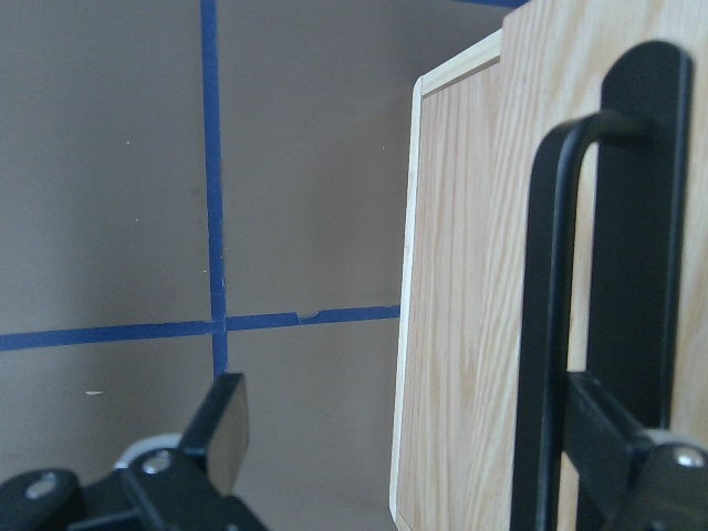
[request] What depth would a depth sensor at the camera report for the surface at 492,260? A rough figure will do.
[reply] 27 centimetres.
[request] Which of these two is further from the camera: the surface at 191,22, the surface at 345,387?
[reply] The surface at 345,387.
[request] Give me the range from the camera to the surface at 413,221. A rough figure will do.
[reply] 37 centimetres.
[request] Find the depth of the surface at 392,339. A rough figure will do.
[reply] 39 centimetres.
[request] the depth at the surface at 414,179? A rough figure will do.
[reply] 37 centimetres.
